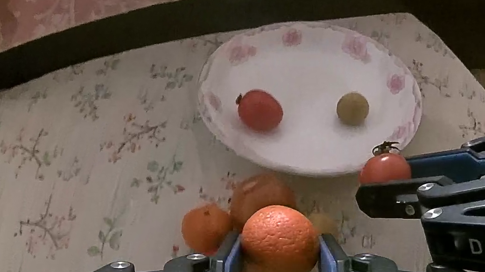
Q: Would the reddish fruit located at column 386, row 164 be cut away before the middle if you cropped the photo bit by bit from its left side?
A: no
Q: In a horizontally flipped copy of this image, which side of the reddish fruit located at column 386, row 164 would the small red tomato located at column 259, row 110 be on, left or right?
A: right
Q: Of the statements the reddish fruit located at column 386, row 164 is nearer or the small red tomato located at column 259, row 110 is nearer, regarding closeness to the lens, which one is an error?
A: the small red tomato is nearer
